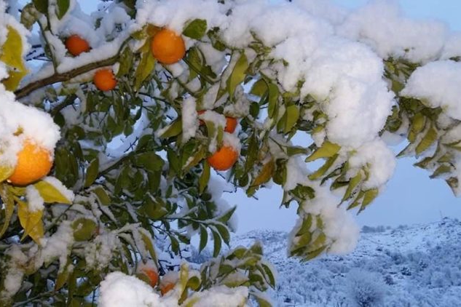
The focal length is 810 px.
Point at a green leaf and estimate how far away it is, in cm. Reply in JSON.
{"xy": [144, 65], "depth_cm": 143.6}
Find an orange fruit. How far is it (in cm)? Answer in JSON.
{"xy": [30, 164], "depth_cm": 108.9}
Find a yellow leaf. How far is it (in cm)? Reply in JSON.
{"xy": [7, 208], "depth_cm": 115.5}
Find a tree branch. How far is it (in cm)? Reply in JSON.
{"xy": [63, 76], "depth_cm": 149.0}
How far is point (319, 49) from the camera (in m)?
1.309
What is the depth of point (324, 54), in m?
1.294
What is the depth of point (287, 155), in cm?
161.6
